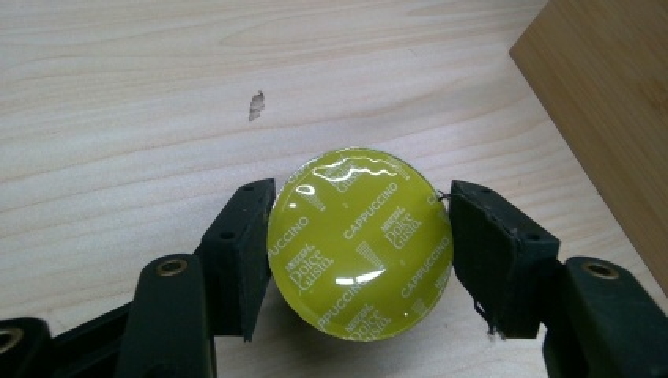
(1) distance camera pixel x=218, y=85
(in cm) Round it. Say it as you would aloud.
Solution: Fifteen centimetres.
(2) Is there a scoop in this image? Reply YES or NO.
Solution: NO.
